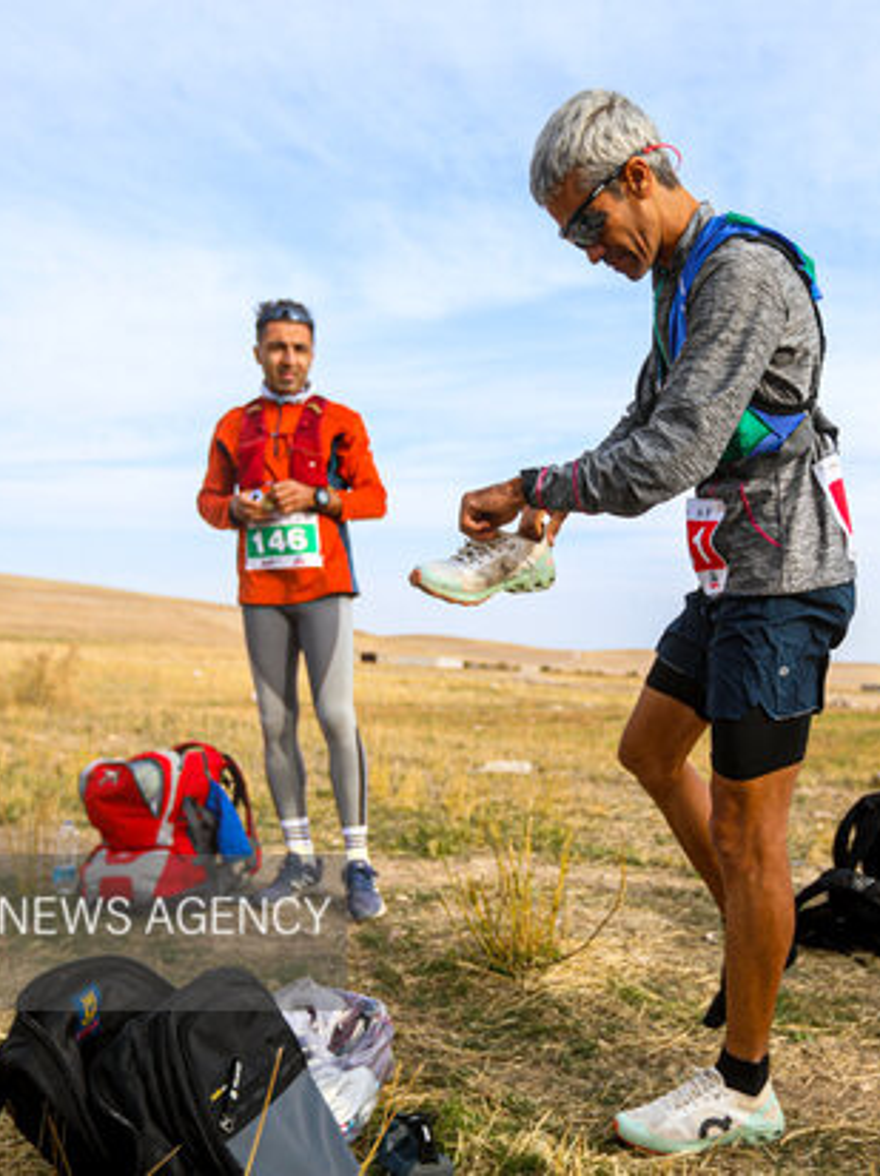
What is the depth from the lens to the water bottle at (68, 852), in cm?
507.4
